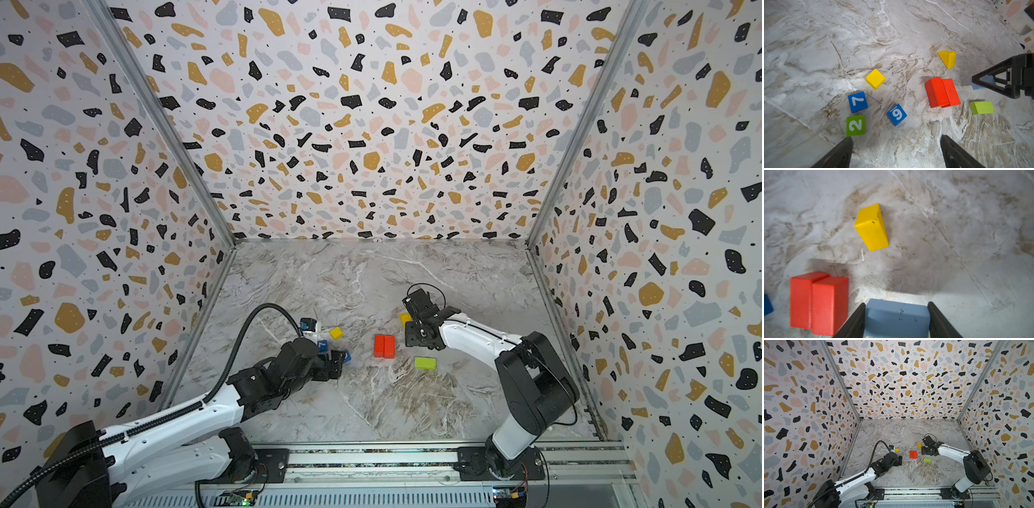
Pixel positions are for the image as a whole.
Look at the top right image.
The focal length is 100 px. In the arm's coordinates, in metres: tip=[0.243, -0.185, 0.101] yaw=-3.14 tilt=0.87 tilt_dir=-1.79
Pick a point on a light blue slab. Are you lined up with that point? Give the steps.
Light blue slab: at (982, 81)
Spot straight below the gripper: (883, 136)
Error right in the picture: about 0.204 m
Error up in the picture: about 0.103 m
Picture right, in the arm's axes = (cos(yaw), sin(yaw)) = (cos(-3.14), sin(-3.14)) = (-1.000, -0.002)
Picture up, in the arm's axes = (-sin(yaw), cos(yaw)) = (0.002, -1.000)
Move = error right * picture right + error up * picture up = 0.204 * (-1.000, -0.002) + 0.103 * (0.002, -1.000) = (-0.204, -0.103) m
Goal = tip + move = (0.243, -0.185) + (-0.204, -0.103) = (0.039, -0.288) m
Distance to move = sqrt((-0.204)^2 + (-0.103)^2) = 0.229 m
Lined up (within 0.02 m)? 0.229 >= 0.02, so no
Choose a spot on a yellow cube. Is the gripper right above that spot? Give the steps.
Yellow cube: at (875, 79)
Spot straight below the gripper: (883, 136)
Error right in the picture: about -0.025 m
Error up in the picture: about 0.103 m
Picture right, in the arm's axes = (cos(yaw), sin(yaw)) = (cos(-3.14), sin(-3.14)) = (-1.000, -0.002)
Picture up, in the arm's axes = (-sin(yaw), cos(yaw)) = (0.002, -1.000)
Move = error right * picture right + error up * picture up = -0.025 * (-1.000, -0.002) + 0.103 * (0.002, -1.000) = (0.025, -0.103) m
Goal = tip + move = (0.243, -0.185) + (0.025, -0.103) = (0.268, -0.288) m
Distance to move = sqrt(0.025^2 + (-0.103)^2) = 0.106 m
Lined up (within 0.02 m)? 0.106 >= 0.02, so no
